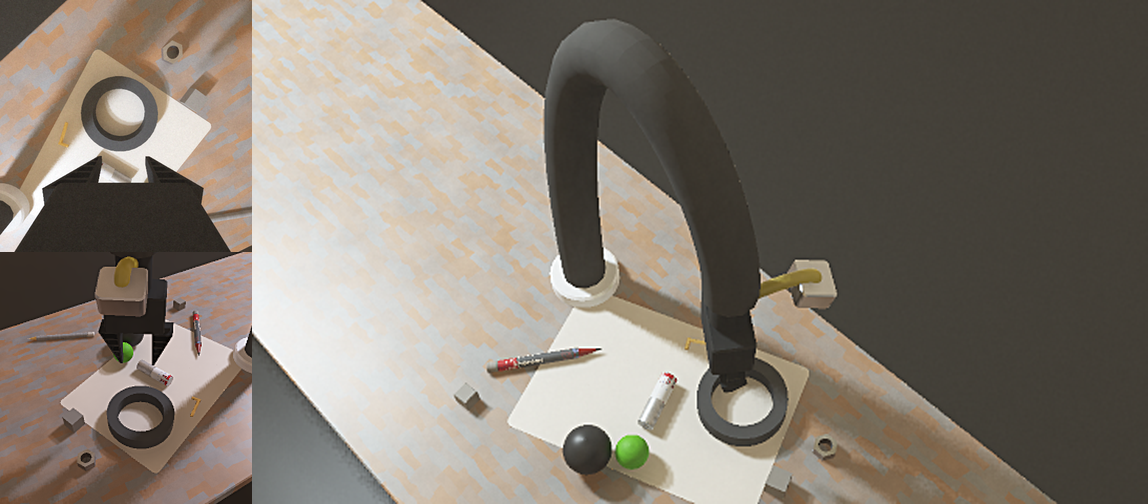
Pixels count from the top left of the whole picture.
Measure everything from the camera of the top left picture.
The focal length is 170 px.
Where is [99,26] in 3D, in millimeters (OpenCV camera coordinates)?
(-36, -137, 235)

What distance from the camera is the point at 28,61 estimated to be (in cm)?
24.9

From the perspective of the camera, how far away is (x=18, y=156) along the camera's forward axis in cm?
29.0

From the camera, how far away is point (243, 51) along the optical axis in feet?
0.794

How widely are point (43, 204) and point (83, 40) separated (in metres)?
0.287

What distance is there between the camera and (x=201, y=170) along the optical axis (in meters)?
0.293

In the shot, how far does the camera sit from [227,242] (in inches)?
13.16

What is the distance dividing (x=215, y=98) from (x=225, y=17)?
10.9cm

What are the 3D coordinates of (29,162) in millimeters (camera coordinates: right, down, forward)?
(-163, 61, 292)

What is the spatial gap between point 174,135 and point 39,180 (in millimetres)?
245

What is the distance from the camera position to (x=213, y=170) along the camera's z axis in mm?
293

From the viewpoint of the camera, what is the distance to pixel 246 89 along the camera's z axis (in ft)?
0.839

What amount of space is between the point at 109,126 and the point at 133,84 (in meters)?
0.079

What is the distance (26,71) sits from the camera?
253 millimetres

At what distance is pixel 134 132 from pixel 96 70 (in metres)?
0.110

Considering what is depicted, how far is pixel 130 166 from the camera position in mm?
292

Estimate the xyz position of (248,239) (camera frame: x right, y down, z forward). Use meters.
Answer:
(0.239, 0.220, 0.332)
